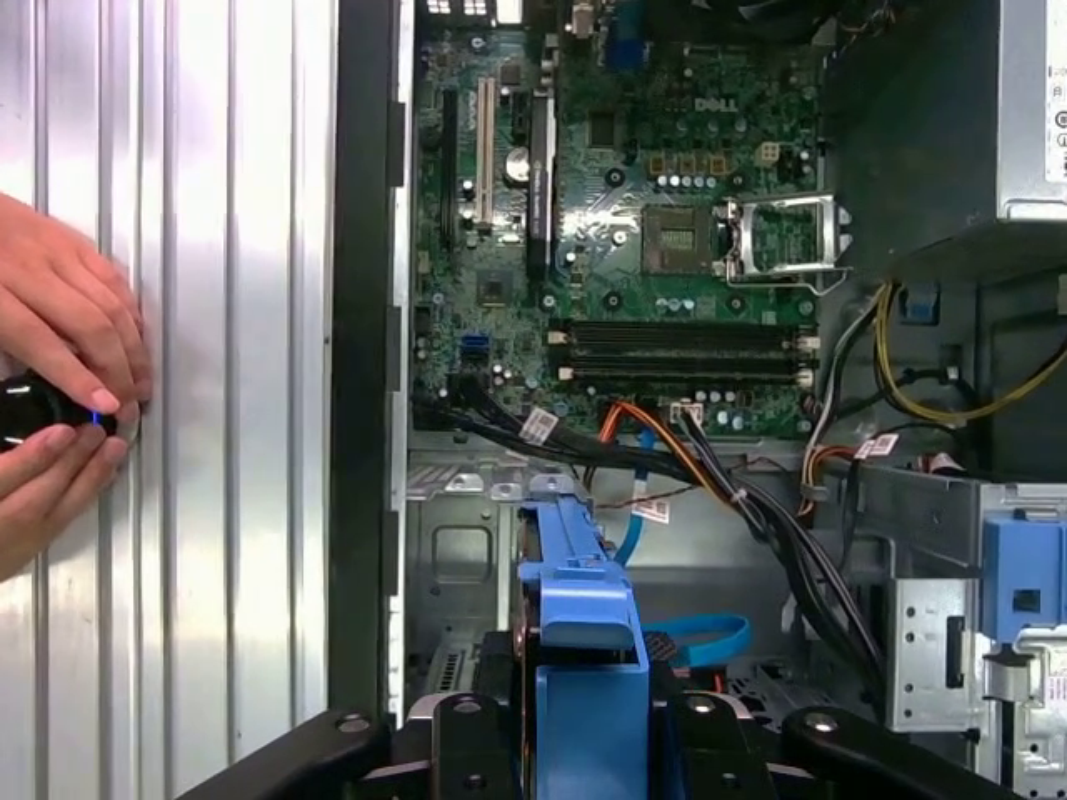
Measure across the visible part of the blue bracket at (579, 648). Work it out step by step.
Real size ≈ 2.0 cm
Endpoints: (540, 652), (642, 644)
Apparent size = sqrt((642 - 540)^2 + (652 - 644)^2) = 102 px
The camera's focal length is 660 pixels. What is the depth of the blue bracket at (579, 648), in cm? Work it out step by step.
Distance = focal length * real size / apparent size = 660 * 2.0 / 102 = 12.9 cm
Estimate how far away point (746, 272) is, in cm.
39.4
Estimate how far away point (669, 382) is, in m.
0.394
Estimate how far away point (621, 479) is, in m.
0.364
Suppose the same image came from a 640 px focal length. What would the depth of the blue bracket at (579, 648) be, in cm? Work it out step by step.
Distance = focal length * real size / apparent size = 640 * 2.0 / 102 = 12.5 cm
